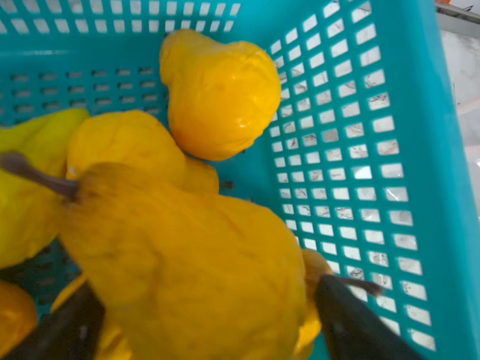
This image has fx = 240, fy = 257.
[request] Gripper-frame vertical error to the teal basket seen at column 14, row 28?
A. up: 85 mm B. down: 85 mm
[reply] A
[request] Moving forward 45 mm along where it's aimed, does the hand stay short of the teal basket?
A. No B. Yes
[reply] B
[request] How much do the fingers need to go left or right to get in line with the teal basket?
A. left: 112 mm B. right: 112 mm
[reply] A
